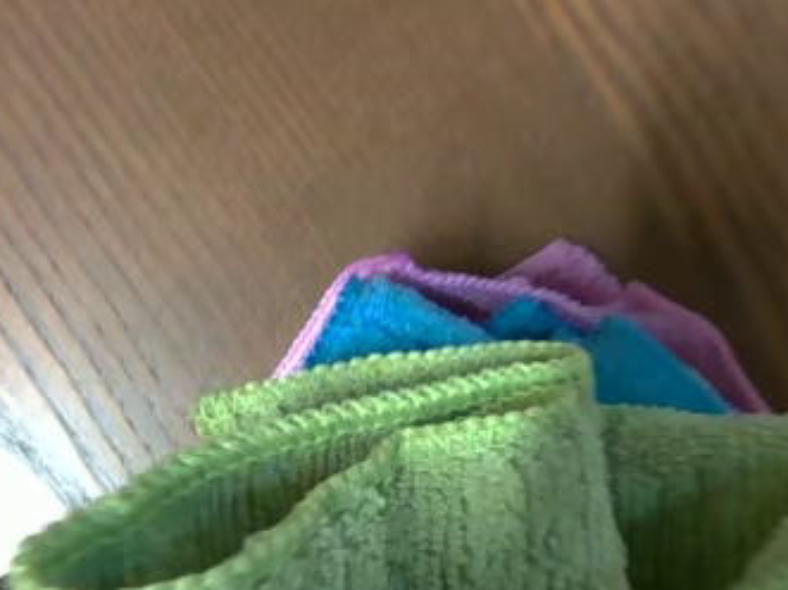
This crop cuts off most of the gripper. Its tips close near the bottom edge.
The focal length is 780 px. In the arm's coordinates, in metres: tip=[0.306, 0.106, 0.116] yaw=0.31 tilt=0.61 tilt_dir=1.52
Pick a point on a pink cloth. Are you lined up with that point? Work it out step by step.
Pink cloth: at (463, 293)
Going straight down, the gripper lands at: (362, 461)
Offset right in the picture: about 0.014 m
Offset up in the picture: about 0.041 m
Picture right, in the arm's axes = (cos(yaw), sin(yaw)) = (cos(0.31), sin(0.31)) = (0.952, 0.305)
Picture up, in the arm's axes = (-sin(yaw), cos(yaw)) = (-0.305, 0.952)
Move = offset right * picture right + offset up * picture up = 0.014 * (0.952, 0.305) + 0.041 * (-0.305, 0.952) = (0.001, 0.043) m
New position = tip + move = (0.306, 0.106) + (0.001, 0.043) = (0.307, 0.149) m
Length of the move = sqrt(0.001^2 + 0.043^2) = 0.043 m
Lined up (within 0.02 m)? 0.043 >= 0.02, so no
